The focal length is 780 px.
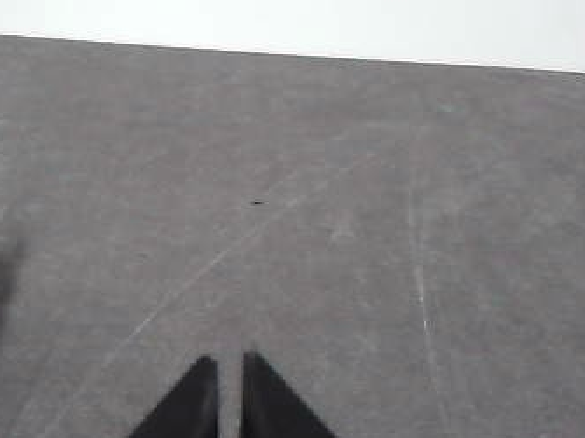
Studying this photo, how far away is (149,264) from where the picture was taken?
40.0 cm

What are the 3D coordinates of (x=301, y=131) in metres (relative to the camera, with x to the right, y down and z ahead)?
(0.006, -0.064, 0.578)

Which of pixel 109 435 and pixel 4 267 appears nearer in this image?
pixel 109 435

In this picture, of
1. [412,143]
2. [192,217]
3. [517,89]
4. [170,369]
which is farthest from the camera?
[517,89]

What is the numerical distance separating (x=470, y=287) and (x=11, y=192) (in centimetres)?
26.2

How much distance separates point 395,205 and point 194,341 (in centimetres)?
19.0

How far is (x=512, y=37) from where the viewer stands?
75.2 centimetres

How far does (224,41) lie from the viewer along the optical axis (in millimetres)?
722

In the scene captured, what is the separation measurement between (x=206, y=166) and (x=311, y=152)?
0.08 meters

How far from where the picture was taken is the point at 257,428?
0.317ft

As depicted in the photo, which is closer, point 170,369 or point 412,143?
point 170,369

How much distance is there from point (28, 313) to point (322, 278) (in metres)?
0.15

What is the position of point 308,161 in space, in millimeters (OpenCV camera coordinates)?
(11, -39, 533)

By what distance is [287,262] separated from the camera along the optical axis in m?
0.42

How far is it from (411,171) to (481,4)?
270 mm

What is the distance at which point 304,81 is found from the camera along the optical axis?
0.68m

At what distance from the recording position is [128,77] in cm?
63.0

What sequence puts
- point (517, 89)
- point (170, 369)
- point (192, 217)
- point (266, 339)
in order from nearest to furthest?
point (170, 369)
point (266, 339)
point (192, 217)
point (517, 89)

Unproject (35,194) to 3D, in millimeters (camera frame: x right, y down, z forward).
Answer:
(-149, -14, 448)

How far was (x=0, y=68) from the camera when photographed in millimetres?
612

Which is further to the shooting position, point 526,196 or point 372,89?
point 372,89

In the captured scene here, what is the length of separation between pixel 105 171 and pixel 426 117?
0.27m

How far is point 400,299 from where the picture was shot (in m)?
0.40
